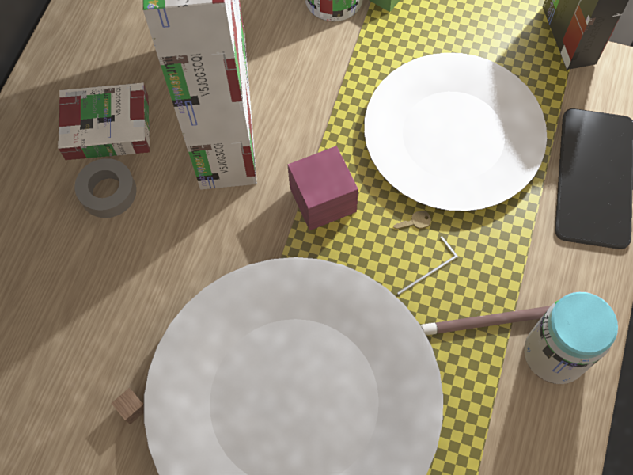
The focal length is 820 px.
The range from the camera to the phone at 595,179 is 84.1 cm.
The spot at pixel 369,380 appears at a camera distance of 76.4 cm.
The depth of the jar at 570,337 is 68.1 cm.
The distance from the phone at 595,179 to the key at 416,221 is 19.0 cm.
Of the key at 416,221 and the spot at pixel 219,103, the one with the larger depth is the key at 416,221.
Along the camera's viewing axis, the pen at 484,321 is 77.8 cm out.
